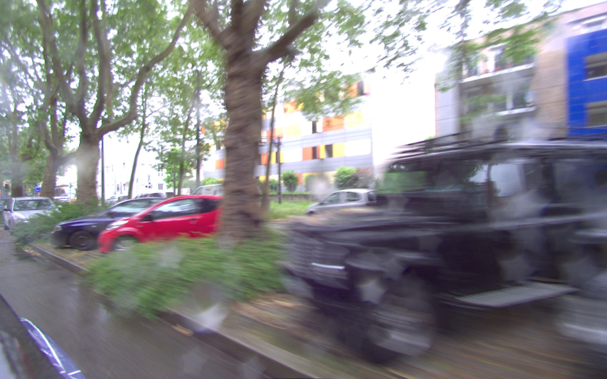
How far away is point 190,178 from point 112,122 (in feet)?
108

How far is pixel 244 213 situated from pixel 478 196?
378 cm

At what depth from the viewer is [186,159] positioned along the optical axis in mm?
24368

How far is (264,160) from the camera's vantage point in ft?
128

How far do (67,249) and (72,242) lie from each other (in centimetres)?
154

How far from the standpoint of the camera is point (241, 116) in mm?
5447

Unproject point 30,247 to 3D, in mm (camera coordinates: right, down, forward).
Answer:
(-7706, 1649, 9064)

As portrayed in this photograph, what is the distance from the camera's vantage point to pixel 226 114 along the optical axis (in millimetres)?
5629

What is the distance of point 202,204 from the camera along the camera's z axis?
7878 millimetres

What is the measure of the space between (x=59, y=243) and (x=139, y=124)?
27.9 meters

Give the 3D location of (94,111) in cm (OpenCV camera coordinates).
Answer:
(-758, -278, 1168)

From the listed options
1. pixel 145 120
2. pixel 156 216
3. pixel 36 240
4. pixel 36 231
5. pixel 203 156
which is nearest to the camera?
pixel 156 216

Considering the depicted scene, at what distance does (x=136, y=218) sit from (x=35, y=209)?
29.3 ft

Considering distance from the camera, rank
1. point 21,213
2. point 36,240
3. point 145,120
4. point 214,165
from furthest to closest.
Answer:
point 214,165 → point 145,120 → point 21,213 → point 36,240

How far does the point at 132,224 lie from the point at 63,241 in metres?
3.29

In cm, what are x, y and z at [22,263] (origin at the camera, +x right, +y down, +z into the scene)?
(-1091, 290, 1247)

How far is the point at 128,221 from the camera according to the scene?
7.24 m

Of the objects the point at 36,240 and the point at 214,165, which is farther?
the point at 214,165

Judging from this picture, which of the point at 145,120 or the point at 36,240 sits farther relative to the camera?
the point at 145,120

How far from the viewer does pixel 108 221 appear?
730cm

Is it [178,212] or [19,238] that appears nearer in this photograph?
[178,212]

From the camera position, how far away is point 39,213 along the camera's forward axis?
1071cm

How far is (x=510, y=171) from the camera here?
335cm
